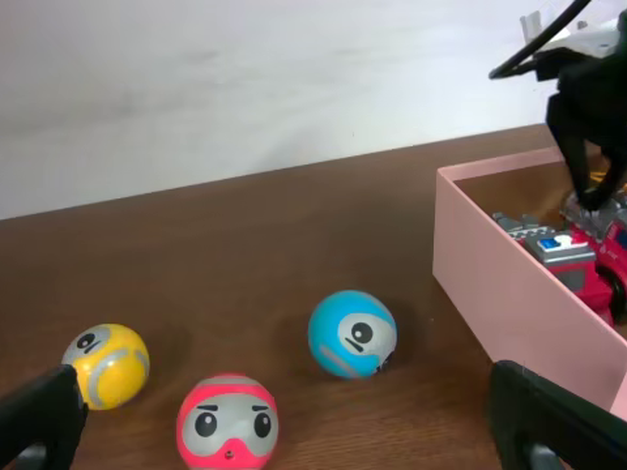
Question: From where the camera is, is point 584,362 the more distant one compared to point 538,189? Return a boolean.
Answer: False

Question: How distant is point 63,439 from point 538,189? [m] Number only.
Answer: 0.353

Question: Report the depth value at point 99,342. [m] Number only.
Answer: 0.273

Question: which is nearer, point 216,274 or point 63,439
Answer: point 63,439

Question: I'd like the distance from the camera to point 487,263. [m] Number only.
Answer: 0.276

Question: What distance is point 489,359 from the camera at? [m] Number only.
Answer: 0.299

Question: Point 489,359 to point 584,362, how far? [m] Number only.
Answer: 0.104

